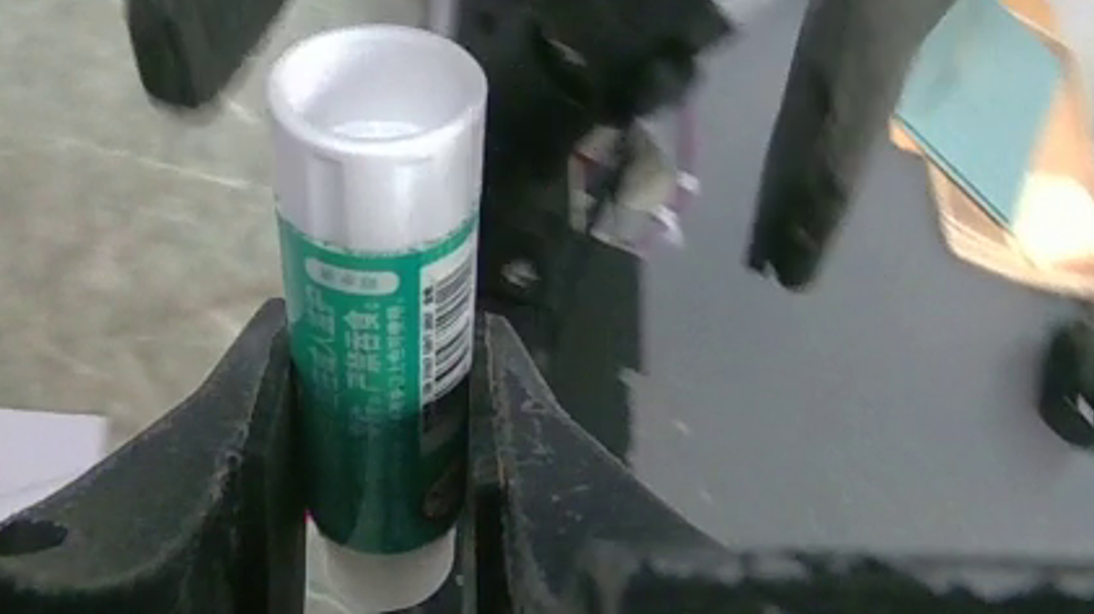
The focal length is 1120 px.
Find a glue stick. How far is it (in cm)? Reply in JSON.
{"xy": [377, 89], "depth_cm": 9.7}
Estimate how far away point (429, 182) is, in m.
0.096
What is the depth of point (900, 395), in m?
0.630
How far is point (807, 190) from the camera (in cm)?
8.2
